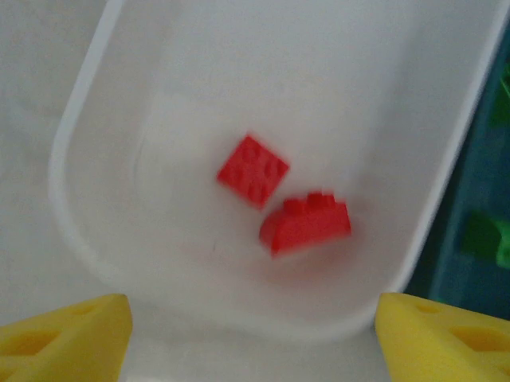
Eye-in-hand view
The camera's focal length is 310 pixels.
Compared with panning left, does panning the camera right carry less or more chance of the white tub at x=80, y=111 blocking the middle of the view?
less
For a narrow frame that holds only half the photo, right or left, which half should go in so the part of the white tub at x=80, y=111 is excluded?
right
